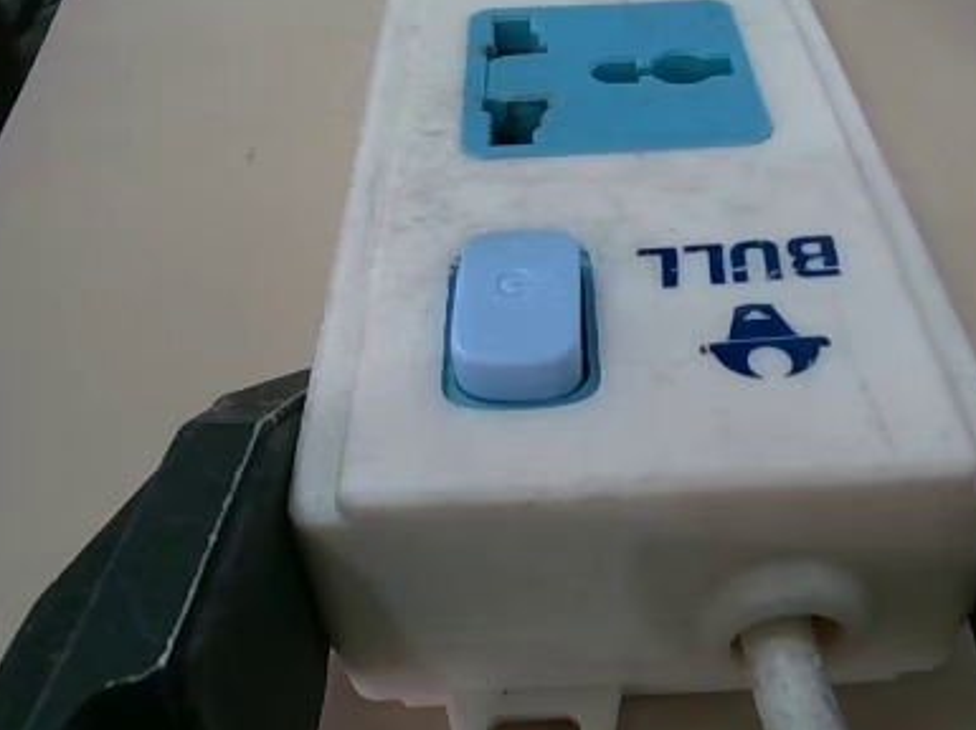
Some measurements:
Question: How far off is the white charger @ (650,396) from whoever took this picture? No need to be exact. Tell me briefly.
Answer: The white charger @ (650,396) sits 77 millimetres from the camera.

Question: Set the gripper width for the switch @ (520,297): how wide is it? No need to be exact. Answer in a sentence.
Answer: To fit around the switch @ (520,297), the fingers should spread 10 millimetres.

